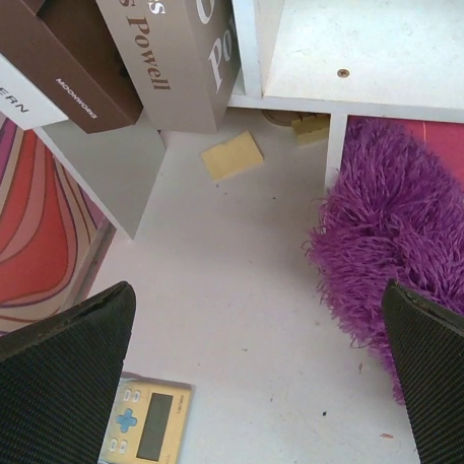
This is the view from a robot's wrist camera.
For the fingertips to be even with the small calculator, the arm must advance 2.0 centimetres.
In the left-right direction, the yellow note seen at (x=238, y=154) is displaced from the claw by 3.0 centimetres left.
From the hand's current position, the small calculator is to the left.
